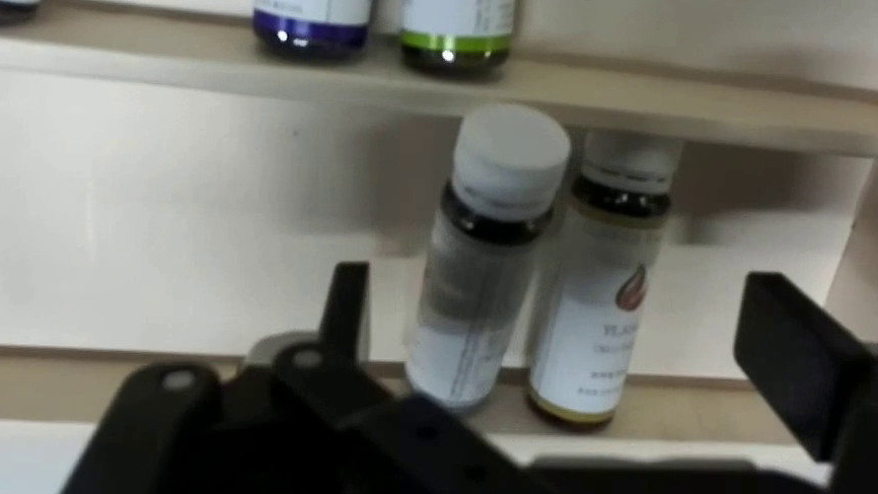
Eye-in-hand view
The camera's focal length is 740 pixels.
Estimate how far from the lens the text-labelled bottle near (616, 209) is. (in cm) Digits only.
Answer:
17.1
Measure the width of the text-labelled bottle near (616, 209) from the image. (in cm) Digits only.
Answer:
2.3
